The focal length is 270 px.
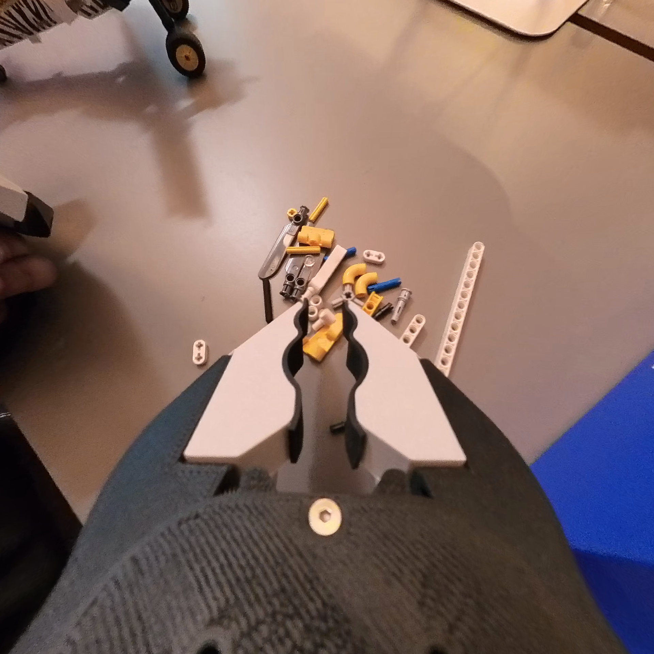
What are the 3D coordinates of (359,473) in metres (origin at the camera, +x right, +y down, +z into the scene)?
(0.018, 0.082, 0.154)

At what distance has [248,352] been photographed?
9.6 centimetres

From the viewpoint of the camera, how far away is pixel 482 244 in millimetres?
194

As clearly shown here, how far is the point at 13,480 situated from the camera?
15.7 cm

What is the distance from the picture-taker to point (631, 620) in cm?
9.0

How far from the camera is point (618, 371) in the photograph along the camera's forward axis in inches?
6.76

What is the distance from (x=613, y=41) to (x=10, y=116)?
1.861 ft

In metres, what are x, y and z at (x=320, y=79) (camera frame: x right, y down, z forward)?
(-0.006, -0.230, 0.254)

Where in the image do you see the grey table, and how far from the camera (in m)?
(389, 124), 0.237 m

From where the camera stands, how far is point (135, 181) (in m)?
0.22

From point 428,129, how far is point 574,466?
10.20 inches

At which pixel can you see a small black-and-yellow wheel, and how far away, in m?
(186, 55), 0.237 m

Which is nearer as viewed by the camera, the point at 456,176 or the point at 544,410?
the point at 544,410

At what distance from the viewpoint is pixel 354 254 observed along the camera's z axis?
0.20 metres

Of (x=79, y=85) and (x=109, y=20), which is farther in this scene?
(x=109, y=20)

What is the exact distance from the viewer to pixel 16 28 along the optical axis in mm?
221

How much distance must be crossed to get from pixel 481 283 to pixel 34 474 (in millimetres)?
301

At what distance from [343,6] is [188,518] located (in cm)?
44.3

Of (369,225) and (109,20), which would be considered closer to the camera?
(369,225)
